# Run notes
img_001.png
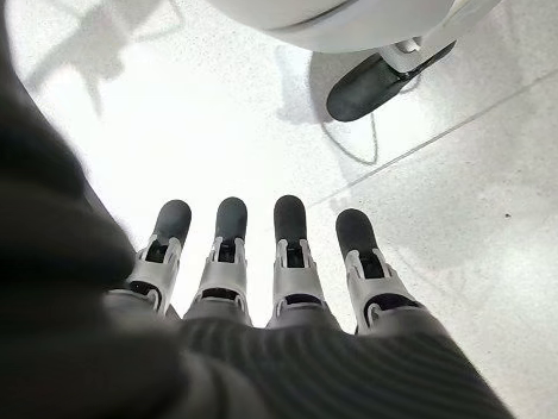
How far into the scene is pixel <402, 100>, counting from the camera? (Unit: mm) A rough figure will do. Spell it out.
five hundred twenty-eight millimetres
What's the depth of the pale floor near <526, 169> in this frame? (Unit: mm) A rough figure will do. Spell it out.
five hundred twenty-seven millimetres
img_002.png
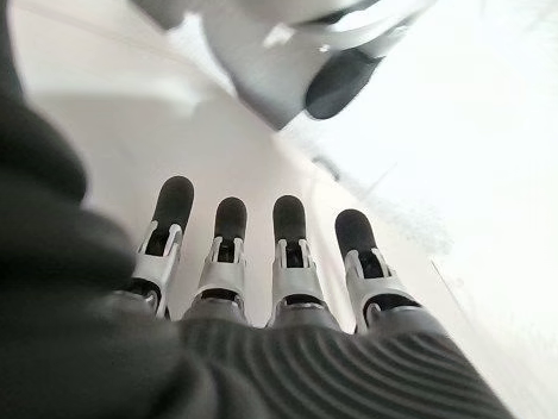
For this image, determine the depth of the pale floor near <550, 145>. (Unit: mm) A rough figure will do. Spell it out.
five hundred six millimetres
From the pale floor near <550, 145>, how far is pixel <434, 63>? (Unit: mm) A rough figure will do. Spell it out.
one hundred eighty-four millimetres
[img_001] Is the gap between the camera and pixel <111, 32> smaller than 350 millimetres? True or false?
false
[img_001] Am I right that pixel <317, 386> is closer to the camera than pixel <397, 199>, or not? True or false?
true
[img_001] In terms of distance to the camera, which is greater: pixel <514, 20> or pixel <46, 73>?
pixel <46, 73>
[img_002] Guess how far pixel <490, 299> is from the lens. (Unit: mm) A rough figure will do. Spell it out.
five hundred fifty-seven millimetres
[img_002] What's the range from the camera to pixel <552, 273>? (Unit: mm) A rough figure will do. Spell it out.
five hundred thirty-seven millimetres
